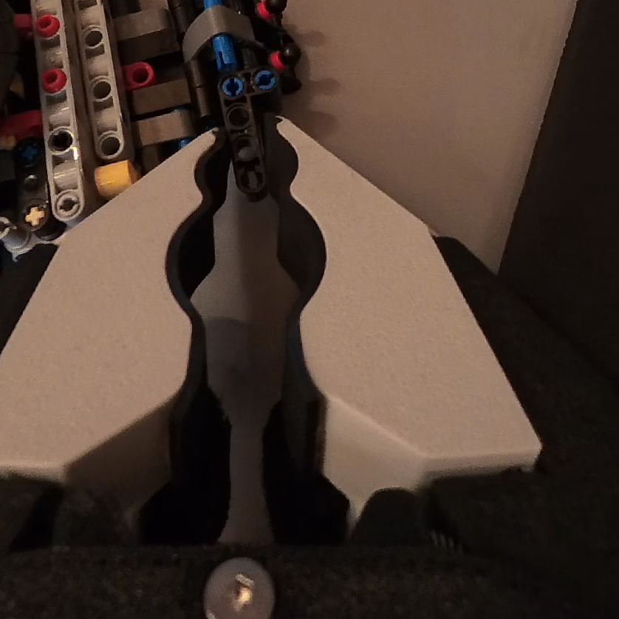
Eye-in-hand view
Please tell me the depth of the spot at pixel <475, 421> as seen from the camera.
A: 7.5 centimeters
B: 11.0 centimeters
A
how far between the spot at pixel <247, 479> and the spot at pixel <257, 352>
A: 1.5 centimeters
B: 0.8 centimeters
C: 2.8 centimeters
C
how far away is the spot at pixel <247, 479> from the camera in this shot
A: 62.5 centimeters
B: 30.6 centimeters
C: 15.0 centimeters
C
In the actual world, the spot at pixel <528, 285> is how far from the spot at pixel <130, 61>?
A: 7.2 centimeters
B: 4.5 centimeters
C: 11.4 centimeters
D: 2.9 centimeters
C
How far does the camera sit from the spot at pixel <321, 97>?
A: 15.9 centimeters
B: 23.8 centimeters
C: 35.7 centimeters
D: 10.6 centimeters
A
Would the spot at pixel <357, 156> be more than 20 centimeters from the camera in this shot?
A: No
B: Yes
A
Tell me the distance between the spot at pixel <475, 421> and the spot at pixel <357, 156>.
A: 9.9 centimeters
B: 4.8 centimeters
A
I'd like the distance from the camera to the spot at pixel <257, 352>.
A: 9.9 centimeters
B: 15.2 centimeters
B
